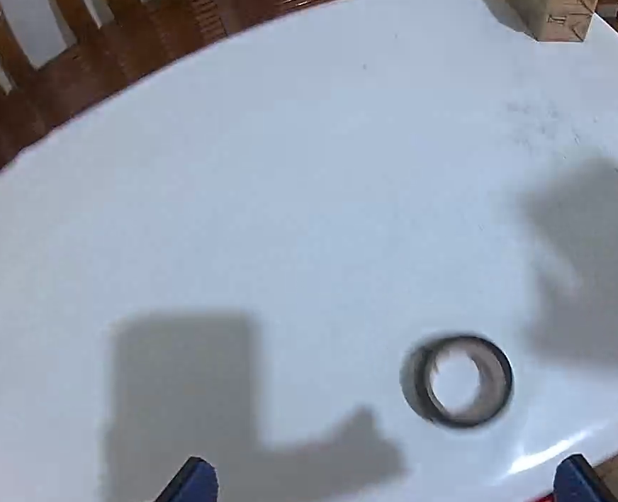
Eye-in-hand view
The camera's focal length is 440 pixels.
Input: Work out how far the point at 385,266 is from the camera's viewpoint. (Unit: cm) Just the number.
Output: 26.8
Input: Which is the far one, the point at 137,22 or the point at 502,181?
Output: point at 137,22
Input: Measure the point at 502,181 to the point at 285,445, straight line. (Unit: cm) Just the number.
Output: 22.4
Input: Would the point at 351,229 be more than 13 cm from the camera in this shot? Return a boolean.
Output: true
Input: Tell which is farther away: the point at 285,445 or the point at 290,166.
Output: point at 290,166
